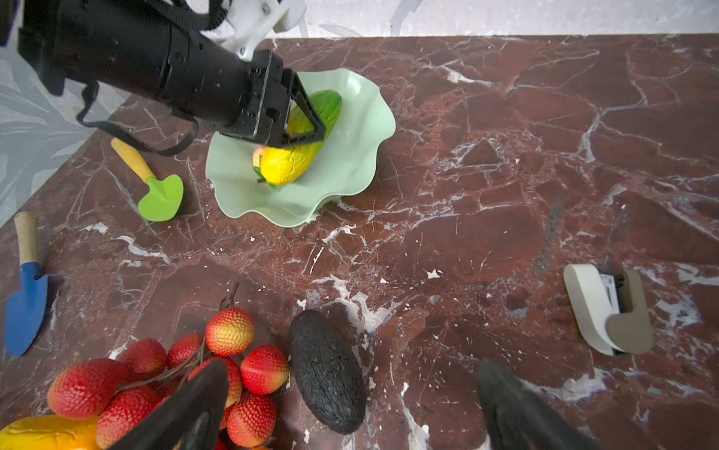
- If the gripper ignored the item closer to the image's bottom edge, which of the green-yellow oblong fruit at (285,163) or the dark avocado would it pick? Format: JSON
- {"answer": "the green-yellow oblong fruit"}
- Suppose the green toy shovel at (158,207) is slid to the left in the camera's view while the gripper stays still. Relative to the gripper, is the green toy shovel moving away from it or toward it? Format: JSON
- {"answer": "away from it"}
- Suppose a caption reads 'the green toy shovel appears on the right side of the green-yellow oblong fruit at (285,163)'. Is the caption in error? Format: JSON
- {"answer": "yes"}
- For which would a laser rangefinder at the camera measure a shorter light flight time: the dark avocado or the green-yellow oblong fruit at (285,163)? Format: JSON
- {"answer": "the dark avocado"}
- Suppose a grasp at the current spot misses the green-yellow oblong fruit at (285,163). Seen from the camera, which side of the empty grasp is the green-yellow oblong fruit at (285,163) on, right or left? Format: JSON
- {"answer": "left"}
